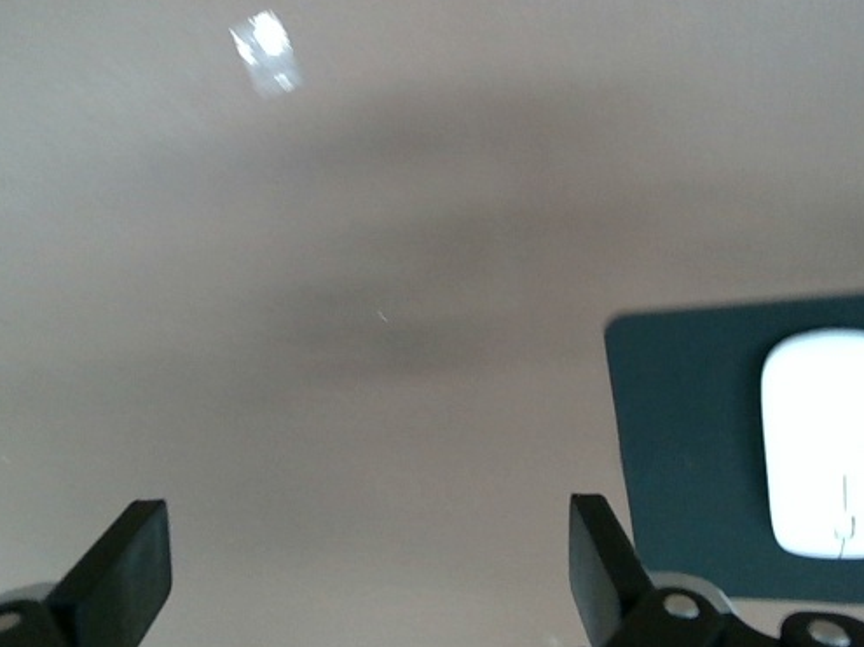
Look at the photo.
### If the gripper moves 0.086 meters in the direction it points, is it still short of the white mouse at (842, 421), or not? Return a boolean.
True

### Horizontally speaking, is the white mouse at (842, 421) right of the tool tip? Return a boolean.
True

